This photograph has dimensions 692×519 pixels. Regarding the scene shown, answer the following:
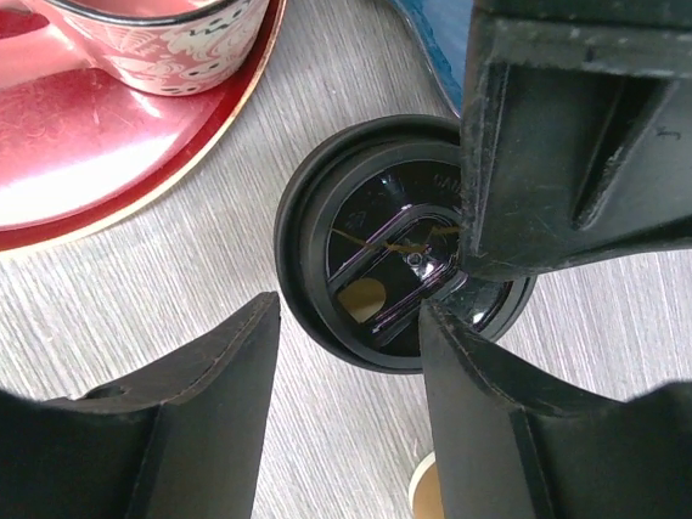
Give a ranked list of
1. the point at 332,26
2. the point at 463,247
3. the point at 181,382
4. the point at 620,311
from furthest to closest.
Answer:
the point at 620,311, the point at 332,26, the point at 463,247, the point at 181,382

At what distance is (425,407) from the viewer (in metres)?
0.301

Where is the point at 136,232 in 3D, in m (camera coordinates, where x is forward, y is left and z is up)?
(0.241, 0.105, 0.014)

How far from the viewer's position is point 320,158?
6.04 inches

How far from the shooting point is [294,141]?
0.253 m

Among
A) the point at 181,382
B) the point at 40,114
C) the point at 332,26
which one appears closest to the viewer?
the point at 181,382

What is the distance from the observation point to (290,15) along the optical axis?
9.54 inches

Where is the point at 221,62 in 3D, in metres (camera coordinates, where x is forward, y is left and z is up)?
(0.182, 0.048, 0.076)

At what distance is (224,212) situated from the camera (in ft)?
0.821

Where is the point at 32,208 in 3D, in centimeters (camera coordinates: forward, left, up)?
(22.3, 14.6, 2.4)

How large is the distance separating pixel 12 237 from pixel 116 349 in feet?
0.238

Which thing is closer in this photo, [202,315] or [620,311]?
[202,315]

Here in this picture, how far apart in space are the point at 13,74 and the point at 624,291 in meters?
0.360

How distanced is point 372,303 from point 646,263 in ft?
0.881

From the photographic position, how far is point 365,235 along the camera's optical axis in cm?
14.9

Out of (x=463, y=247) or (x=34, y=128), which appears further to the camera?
(x=34, y=128)

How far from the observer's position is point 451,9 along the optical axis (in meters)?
0.247

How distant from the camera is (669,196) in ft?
0.270

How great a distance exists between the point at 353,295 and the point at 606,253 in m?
0.074

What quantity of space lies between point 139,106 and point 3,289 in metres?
0.110

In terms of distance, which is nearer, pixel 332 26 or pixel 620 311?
pixel 332 26

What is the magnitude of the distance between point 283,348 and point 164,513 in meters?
0.202

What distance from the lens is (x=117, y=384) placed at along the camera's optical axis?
0.080 meters
